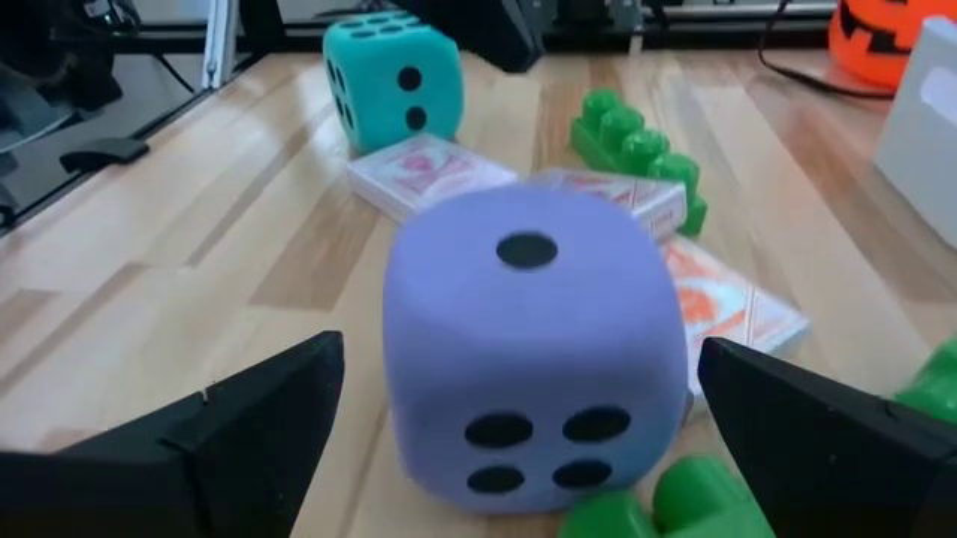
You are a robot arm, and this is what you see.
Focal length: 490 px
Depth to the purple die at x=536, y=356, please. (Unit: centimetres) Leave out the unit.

11.2

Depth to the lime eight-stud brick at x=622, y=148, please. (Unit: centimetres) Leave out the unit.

28.7

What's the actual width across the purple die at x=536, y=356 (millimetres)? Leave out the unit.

76

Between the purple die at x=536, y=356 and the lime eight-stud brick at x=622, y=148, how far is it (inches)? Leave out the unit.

8.3

